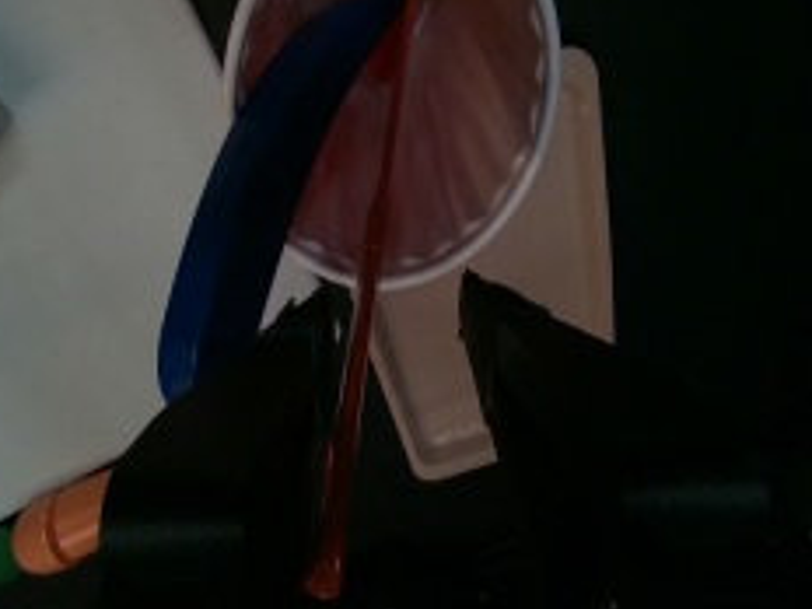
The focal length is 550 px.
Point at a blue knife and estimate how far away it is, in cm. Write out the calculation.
Location: (264, 190)
Edge pixels: (218, 154), (298, 190)
Span in pixels = √((298 - 218)² + (190 - 154)²) = 88 px
Real span ≈ 2.2 cm
Distance from the camera = focal length × real span / span in pixels = 550 × 2.2 / 88 = 13.8 cm
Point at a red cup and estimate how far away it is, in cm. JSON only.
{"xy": [446, 96], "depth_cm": 20.9}
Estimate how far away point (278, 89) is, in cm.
14.9
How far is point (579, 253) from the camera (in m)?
0.307
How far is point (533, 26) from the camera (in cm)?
16.0
